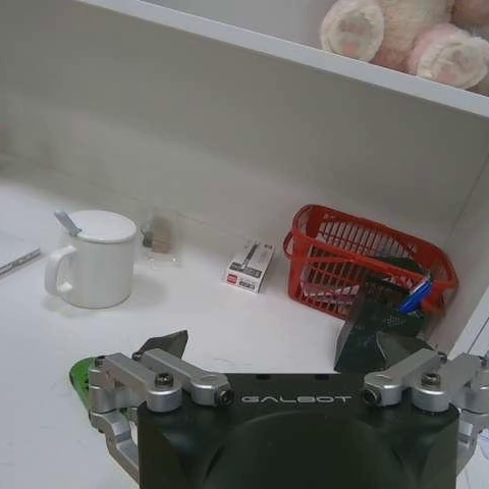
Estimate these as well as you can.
Query: Determine whether the mug is narrower than 5 cm.
Result: Nope.
Query: Distance from camera: which is greater, the mug or the red basket?
Result: The red basket.
